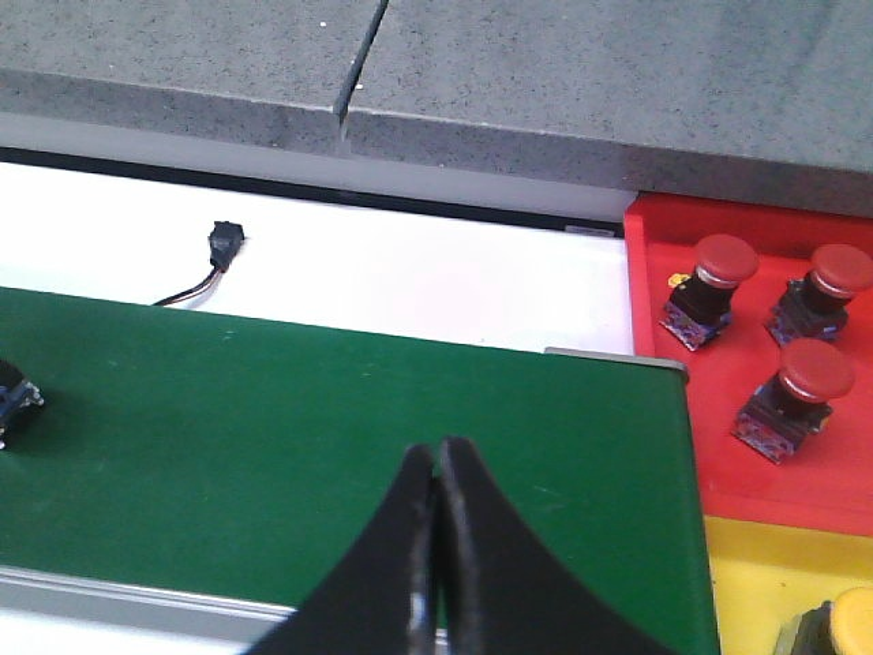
### With the least rotation, the arm should get the yellow tray seen at <774, 572> off the edge of the image. Should the camera yaw right or left?
left

### If air were blown at the red tray seen at <820, 490> from the photo's middle outward, which way would the red tray seen at <820, 490> be pushed, left or right?
right

